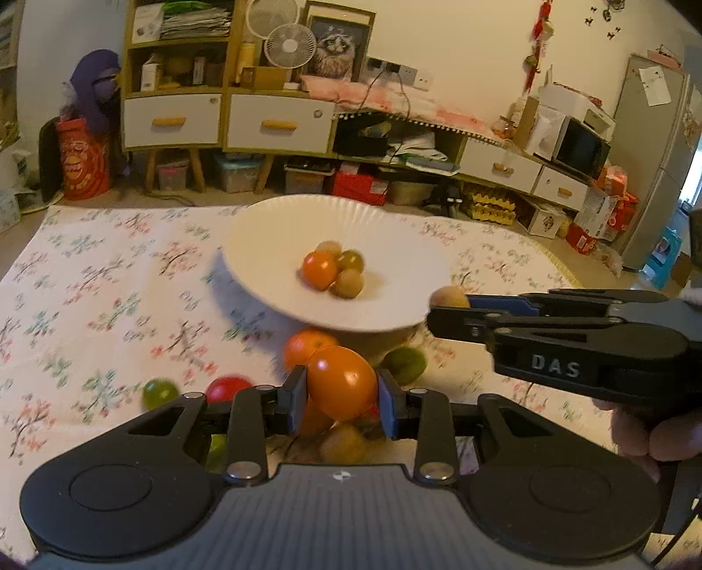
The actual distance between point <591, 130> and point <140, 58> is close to 197.4 cm.
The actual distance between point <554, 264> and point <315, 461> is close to 50.2 cm.
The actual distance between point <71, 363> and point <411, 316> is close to 27.7 cm.
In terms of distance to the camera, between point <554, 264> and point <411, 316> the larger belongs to point <554, 264>.
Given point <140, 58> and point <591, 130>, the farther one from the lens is point <591, 130>.
